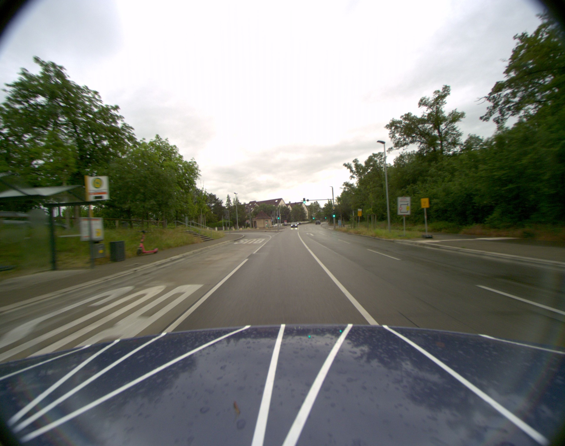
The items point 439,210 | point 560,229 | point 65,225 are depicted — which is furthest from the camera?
point 439,210

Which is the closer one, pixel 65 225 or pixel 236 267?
pixel 236 267

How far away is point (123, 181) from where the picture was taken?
42.4ft

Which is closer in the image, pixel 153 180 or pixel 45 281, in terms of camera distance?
pixel 45 281

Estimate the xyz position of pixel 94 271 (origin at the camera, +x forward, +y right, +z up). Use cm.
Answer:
(707, -675, -166)

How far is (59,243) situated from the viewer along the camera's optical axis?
328 inches

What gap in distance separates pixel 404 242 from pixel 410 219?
44.9 feet

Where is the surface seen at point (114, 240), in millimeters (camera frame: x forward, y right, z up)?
(10217, -8685, -783)

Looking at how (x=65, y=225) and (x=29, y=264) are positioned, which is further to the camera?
(x=65, y=225)

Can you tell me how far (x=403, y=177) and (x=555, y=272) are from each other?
30104 mm

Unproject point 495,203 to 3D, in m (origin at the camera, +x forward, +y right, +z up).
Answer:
(15.27, 16.33, 1.69)

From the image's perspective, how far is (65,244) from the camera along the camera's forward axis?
28.0ft

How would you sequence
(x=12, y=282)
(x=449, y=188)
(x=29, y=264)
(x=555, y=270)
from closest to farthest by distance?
(x=555, y=270), (x=12, y=282), (x=29, y=264), (x=449, y=188)

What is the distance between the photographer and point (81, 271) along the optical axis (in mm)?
7174

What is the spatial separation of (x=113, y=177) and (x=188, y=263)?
10.3 metres

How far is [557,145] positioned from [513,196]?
10.1 feet

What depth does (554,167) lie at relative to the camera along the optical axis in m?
9.68

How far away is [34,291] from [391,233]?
1943cm

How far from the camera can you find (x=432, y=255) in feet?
29.7

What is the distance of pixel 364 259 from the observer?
28.1ft

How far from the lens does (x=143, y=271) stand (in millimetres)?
6941

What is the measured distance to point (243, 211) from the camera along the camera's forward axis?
7474 centimetres

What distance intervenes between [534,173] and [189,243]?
20640mm
